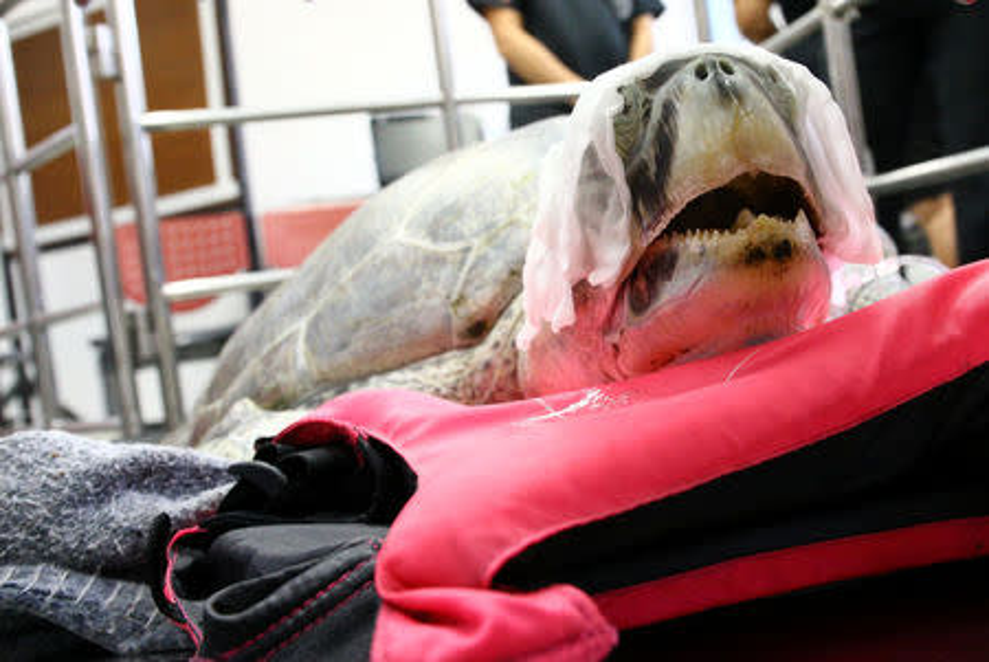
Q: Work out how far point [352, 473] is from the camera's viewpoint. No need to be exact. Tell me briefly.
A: 1.05 m, roughly.
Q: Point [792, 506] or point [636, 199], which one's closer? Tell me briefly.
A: Point [792, 506], it seems.
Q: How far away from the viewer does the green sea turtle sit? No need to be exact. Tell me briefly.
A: Roughly 1.01 m from the viewpoint.
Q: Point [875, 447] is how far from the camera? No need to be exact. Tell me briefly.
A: Somewhere near 0.83 m.
